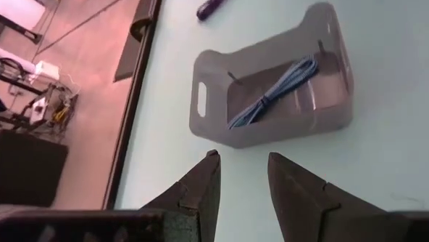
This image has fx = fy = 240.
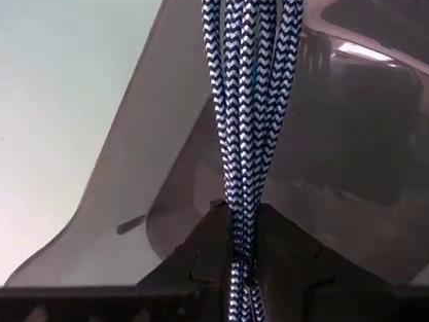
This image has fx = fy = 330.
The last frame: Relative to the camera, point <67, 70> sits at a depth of 211 millimetres.
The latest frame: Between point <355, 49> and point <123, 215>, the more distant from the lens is point <123, 215>.
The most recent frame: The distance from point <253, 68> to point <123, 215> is 143 millimetres.
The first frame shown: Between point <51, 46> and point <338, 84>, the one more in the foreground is point <338, 84>.
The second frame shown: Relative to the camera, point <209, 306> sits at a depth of 35 millimetres.
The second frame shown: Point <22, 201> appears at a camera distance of 252 millimetres.
